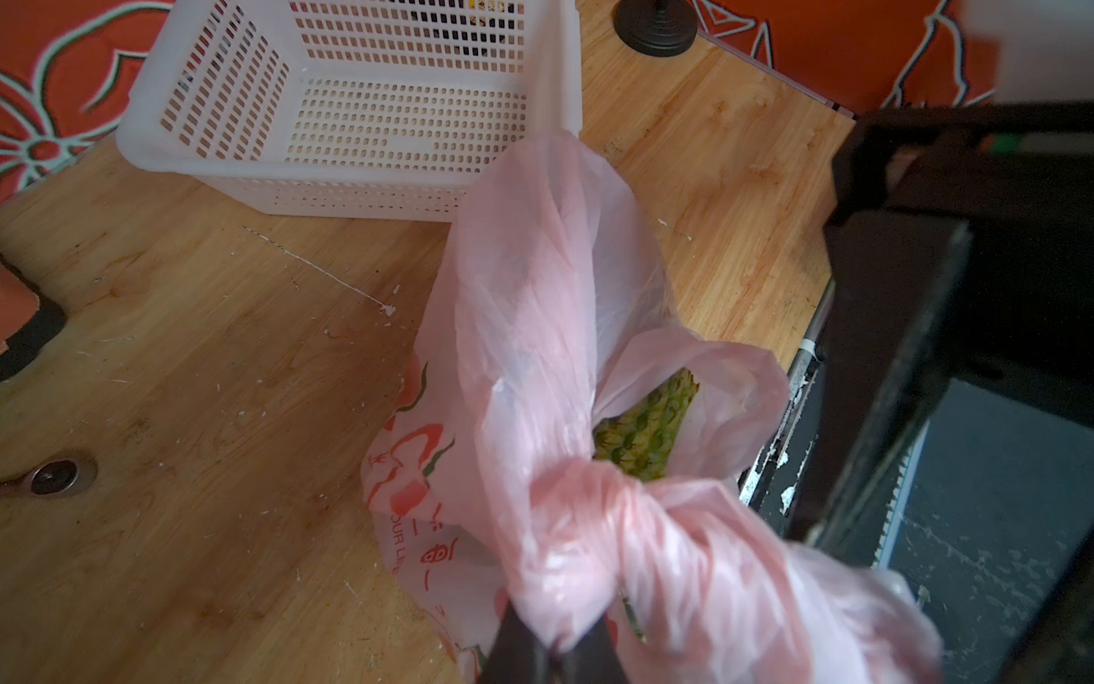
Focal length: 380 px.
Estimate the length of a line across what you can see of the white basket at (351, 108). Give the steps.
Physical size ≈ 35.2 cm
Edges: (127, 110), (580, 110)
Size in pixels = 580 − 127 = 453 px
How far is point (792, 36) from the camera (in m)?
0.545
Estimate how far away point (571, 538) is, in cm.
7.6
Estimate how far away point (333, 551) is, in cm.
29.4
